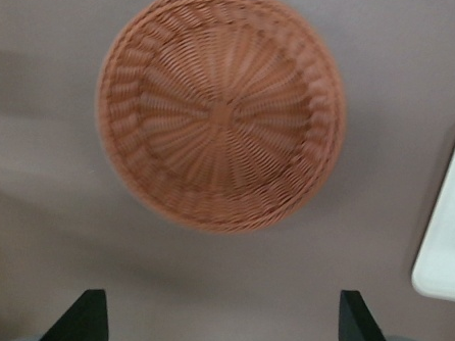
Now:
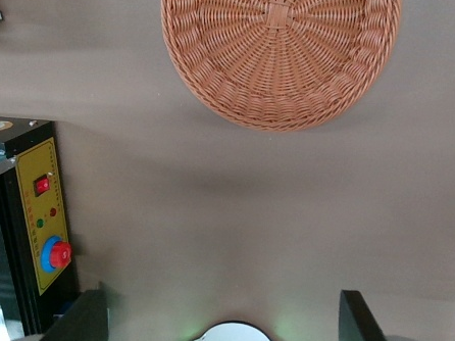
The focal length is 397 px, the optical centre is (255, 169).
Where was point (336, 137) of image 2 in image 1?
[271, 236]
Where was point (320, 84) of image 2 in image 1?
[259, 186]
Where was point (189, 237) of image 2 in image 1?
[110, 316]
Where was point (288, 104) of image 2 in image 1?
[223, 203]
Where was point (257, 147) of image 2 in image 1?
[190, 236]
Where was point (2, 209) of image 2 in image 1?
out of view
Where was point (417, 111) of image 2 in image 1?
[355, 222]
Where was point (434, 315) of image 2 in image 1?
out of view
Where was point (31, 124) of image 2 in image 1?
out of view
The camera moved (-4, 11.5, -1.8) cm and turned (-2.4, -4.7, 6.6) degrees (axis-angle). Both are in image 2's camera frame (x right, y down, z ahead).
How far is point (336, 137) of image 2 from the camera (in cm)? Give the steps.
In image 1: (271, 236)
Lens distortion: small
With the camera's turn undone = (271, 236) rotated by (2.4, 4.7, -6.6) degrees = (310, 215)
Shift in y = 215 - 137 = 78 px
Pixels from centre = 215 - 169 = 46 px
Depth = (focal length × move down - pixels from centre × move ahead) / shift = (397 × 11.5 - 46 × (-1.8)) / 78 = (4565.5 - (-82.8)) / 78 = 4648.3 / 78 = 59.6 cm
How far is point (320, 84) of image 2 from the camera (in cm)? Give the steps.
In image 1: (259, 186)
Lens distortion: small
With the camera's turn undone = (259, 186) rotated by (2.4, 4.7, -6.6) degrees = (293, 167)
Shift in y = 167 - 84 = 83 px
Pixels from centre = 167 - 169 = -2 px
Depth = (focal length × move down - pixels from centre × move ahead) / shift = (397 × 11.5 - (-2) × (-1.8)) / 83 = (4565.5 - 3.6) / 83 = 4561.9 / 83 = 55.0 cm
